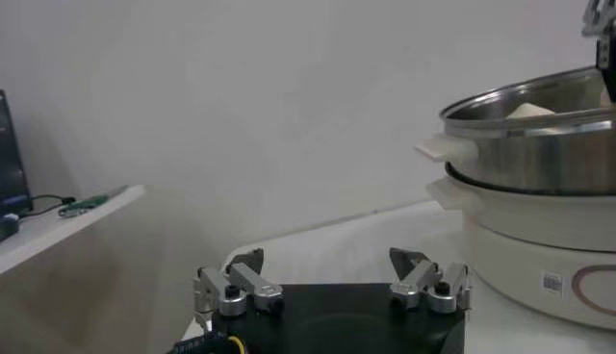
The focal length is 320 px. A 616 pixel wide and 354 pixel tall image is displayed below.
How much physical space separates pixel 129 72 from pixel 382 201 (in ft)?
2.045

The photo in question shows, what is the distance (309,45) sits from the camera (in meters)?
0.642

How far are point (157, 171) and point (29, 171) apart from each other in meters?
0.319

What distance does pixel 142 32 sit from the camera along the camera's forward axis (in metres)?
0.655

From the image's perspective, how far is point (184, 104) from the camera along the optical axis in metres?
0.692

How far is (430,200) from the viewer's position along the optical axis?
2.324 feet

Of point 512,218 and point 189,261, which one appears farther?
point 189,261

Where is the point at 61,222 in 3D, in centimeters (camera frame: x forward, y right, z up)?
(48.3, -37.9, -6.2)

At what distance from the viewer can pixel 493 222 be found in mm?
349

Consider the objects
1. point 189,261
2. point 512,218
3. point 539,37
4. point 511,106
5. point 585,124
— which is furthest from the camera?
point 189,261

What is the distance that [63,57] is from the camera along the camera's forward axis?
0.681 meters

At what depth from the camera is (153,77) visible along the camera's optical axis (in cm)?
68.0

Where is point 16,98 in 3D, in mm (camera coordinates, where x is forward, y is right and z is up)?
(713, -659, 189)

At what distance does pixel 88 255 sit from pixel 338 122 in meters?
0.728

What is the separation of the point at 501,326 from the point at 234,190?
57.1cm

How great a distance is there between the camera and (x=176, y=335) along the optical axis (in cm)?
87.3

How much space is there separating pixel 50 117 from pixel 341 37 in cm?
67.8

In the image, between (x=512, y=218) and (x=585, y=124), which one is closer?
(x=585, y=124)

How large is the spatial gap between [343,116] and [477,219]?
14.87 inches

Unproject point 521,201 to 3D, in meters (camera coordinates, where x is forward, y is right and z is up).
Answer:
(0.309, 0.209, -0.019)

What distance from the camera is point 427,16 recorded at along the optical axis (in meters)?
0.612

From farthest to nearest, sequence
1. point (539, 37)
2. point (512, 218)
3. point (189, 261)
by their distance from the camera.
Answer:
point (189, 261), point (539, 37), point (512, 218)

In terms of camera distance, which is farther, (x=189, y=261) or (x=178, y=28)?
(x=189, y=261)
